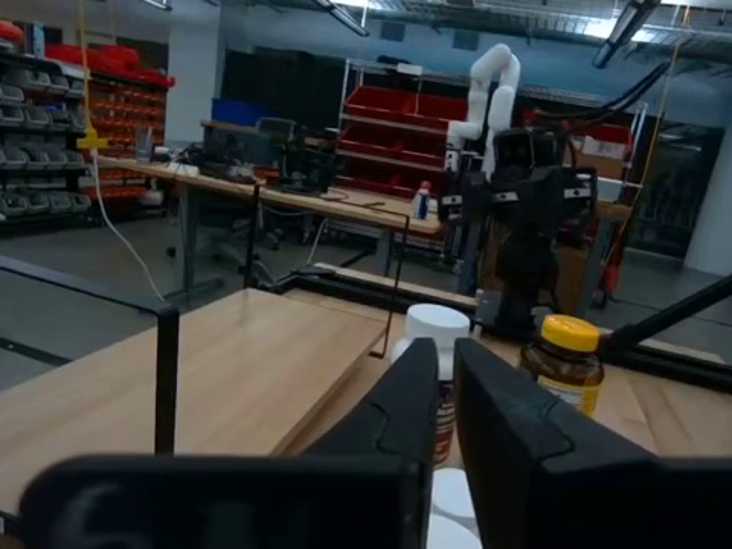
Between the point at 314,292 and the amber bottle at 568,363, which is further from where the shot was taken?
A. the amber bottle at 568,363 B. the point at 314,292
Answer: B.
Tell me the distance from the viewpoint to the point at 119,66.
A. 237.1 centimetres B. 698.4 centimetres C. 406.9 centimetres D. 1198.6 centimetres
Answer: C.
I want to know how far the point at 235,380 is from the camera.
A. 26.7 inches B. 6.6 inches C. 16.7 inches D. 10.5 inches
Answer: C.
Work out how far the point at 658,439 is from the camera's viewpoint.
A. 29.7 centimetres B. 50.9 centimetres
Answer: B.
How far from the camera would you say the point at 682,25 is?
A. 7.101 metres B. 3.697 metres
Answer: B.
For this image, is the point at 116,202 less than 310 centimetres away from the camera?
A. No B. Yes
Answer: A.
